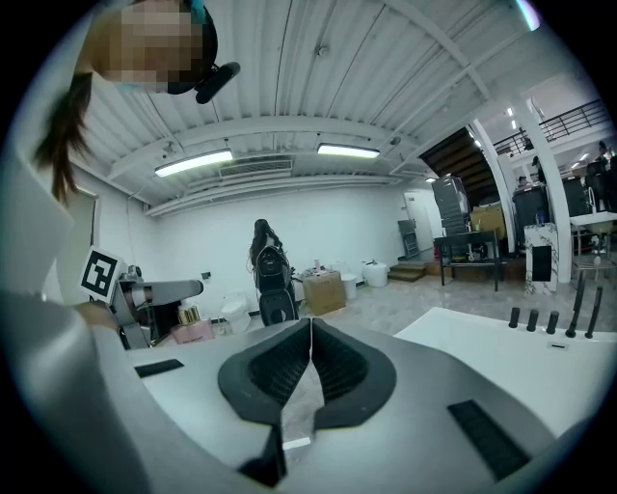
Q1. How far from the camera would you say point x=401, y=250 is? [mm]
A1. 3854

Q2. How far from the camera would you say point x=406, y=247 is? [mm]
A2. 3639

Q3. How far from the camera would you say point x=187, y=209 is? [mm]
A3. 2538

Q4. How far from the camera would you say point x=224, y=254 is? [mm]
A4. 2731

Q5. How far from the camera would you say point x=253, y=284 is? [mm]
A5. 2830

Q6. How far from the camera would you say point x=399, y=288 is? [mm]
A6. 2629

